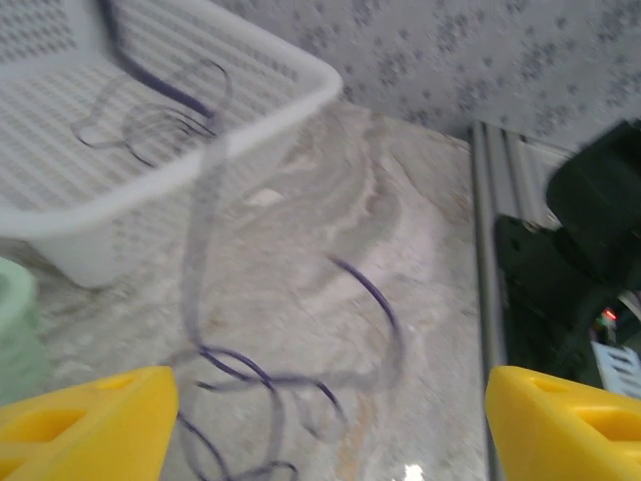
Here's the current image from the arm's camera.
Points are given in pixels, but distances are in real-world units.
Input: Give an estimate of the distance between point x=469, y=130 and point x=30, y=258.
Output: Just about 53.9 cm.
Input: What's the distance to point x=130, y=146 from the camera position?
Output: That's 35.3 cm.
Input: How much farther from the camera is point x=469, y=130 than point x=30, y=258?
Output: 30.6 cm.
Input: Please tell me the depth of point x=330, y=239 as seen from the camera.
Output: Its depth is about 33.8 cm.
